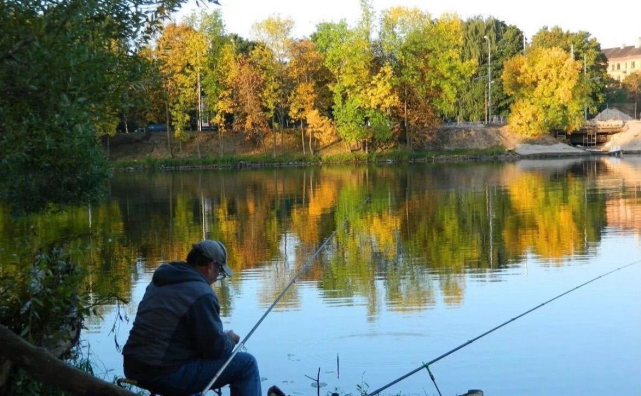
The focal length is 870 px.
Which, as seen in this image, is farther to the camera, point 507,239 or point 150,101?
point 507,239

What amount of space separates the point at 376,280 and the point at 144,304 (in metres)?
9.17

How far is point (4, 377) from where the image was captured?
529cm

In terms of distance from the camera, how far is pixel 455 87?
61375mm

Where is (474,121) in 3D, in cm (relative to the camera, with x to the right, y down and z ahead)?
(1195, -591, 6781)

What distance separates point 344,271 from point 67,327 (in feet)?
29.3

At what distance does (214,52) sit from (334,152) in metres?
10.6

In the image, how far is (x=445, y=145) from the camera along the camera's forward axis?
2430 inches

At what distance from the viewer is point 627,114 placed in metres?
72.4

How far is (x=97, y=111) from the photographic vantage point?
25.1 feet

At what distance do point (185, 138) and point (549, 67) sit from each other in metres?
26.2

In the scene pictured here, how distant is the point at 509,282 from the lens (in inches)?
533

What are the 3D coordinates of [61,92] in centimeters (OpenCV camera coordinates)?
(-192, -79, 647)

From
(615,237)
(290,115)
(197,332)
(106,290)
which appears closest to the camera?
(197,332)

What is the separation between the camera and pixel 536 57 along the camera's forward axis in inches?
2493

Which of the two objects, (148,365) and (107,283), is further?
(107,283)

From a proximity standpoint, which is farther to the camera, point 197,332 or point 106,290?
point 106,290

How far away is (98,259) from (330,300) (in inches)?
242

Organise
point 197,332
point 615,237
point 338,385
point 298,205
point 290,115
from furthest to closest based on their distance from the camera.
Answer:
point 290,115
point 298,205
point 615,237
point 338,385
point 197,332

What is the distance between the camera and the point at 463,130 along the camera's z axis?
62.8m

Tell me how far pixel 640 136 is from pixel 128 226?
158 feet

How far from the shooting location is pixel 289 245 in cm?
1894

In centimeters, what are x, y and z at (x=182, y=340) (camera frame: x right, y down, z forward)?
(-81, 83, 511)
